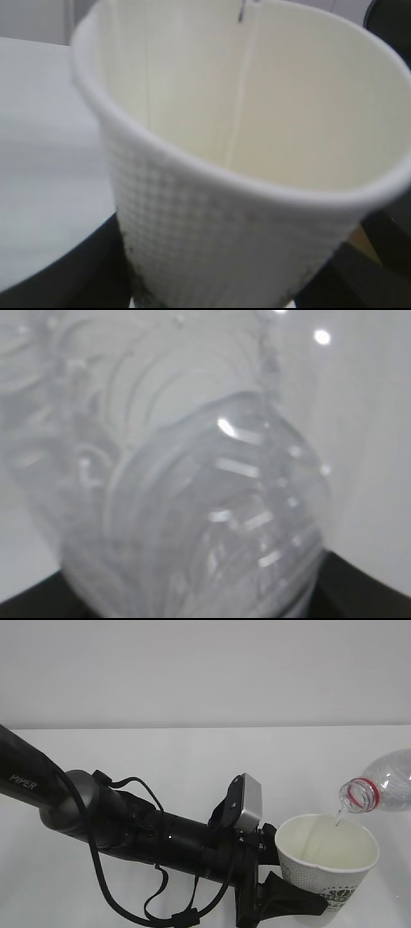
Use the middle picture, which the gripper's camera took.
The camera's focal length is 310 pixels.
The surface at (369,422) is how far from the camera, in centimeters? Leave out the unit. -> 32.2
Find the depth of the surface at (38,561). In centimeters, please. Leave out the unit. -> 28.8
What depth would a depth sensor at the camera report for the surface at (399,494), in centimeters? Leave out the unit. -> 31.1
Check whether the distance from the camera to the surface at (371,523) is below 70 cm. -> yes
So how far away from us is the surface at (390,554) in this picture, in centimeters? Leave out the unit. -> 30.0
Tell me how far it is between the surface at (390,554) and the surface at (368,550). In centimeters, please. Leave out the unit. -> 2.0
